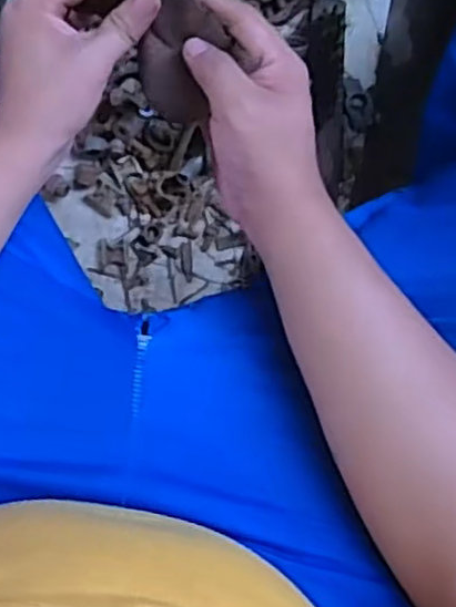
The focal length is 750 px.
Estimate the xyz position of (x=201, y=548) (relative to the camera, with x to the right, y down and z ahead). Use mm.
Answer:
(-17, 135, 430)

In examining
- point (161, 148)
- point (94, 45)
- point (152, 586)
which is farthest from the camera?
point (161, 148)

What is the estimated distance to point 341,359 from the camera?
0.457 metres

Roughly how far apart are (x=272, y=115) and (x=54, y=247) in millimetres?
204

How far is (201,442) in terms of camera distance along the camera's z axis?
0.478 meters

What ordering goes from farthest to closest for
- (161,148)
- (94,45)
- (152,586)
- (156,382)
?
(161,148), (156,382), (94,45), (152,586)

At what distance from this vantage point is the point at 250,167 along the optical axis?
446mm

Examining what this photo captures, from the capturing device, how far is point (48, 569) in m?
0.371

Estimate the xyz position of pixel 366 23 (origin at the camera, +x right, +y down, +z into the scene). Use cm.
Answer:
(13.5, -28.0, 75.5)

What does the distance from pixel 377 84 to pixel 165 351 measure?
1.358 feet

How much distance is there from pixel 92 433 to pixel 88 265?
35.3 centimetres

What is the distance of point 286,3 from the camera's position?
73.9 cm

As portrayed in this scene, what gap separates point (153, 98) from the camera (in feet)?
1.609

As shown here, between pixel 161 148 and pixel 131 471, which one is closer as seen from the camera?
pixel 131 471

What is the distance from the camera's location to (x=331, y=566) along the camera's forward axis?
0.460 m

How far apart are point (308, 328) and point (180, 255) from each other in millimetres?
357

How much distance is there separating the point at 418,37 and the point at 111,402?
503 mm

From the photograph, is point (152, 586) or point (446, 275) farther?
point (446, 275)

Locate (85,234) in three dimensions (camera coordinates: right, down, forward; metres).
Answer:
(-0.154, -0.075, 0.791)

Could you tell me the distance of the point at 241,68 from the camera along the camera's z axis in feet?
1.483

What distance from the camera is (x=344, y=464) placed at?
0.461m

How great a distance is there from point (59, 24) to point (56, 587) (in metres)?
0.318
